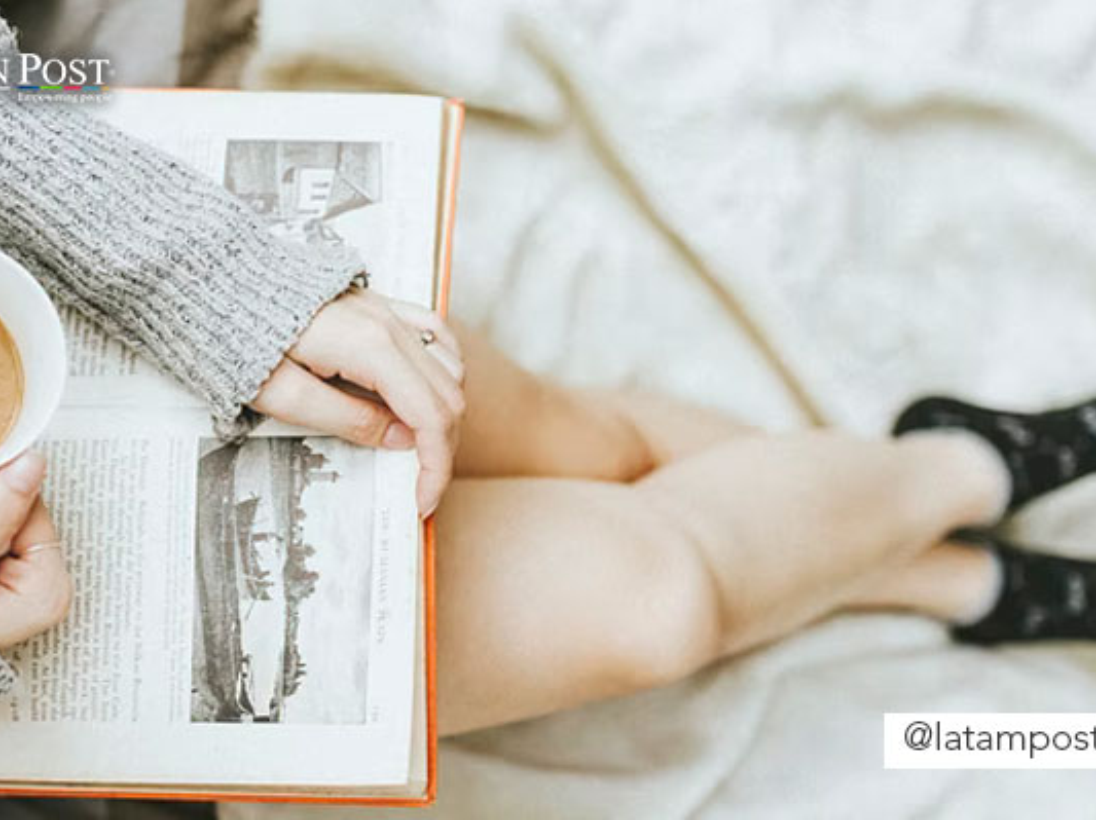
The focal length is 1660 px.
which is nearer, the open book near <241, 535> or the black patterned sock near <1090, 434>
The open book.

